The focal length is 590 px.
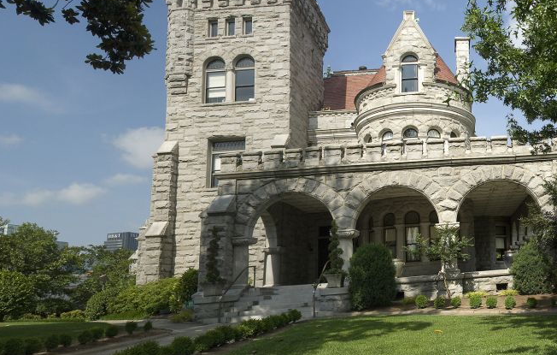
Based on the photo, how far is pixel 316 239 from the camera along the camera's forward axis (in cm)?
3118

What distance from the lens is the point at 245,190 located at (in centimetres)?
2503

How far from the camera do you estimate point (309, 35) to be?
37119mm

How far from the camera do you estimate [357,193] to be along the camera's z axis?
24.1 metres

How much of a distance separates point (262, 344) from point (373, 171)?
12981 millimetres

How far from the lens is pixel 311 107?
35.8 metres

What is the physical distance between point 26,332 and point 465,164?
56.0ft

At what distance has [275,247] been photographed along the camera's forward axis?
28379 millimetres

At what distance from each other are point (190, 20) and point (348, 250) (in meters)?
17.9

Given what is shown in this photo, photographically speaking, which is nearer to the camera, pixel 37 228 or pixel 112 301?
pixel 112 301

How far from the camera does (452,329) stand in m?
12.9

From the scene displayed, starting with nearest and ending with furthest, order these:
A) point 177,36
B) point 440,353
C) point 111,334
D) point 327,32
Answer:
point 440,353 < point 111,334 < point 177,36 < point 327,32

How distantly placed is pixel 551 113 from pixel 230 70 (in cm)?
2470

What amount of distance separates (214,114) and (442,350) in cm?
2430

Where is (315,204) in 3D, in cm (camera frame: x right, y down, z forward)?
(182, 130, 2894)

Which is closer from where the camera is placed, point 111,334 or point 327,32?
point 111,334

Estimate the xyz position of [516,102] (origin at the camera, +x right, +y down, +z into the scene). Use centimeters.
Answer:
(453, -143, 1125)

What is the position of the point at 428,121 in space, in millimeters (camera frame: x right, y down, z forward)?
(7455, -2767, 29360)

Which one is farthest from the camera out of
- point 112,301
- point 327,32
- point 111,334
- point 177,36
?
point 327,32

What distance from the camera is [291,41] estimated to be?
109ft

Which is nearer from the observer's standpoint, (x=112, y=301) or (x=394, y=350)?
(x=394, y=350)

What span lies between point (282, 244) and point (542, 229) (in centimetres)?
1213

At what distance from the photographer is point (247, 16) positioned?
33.9 meters
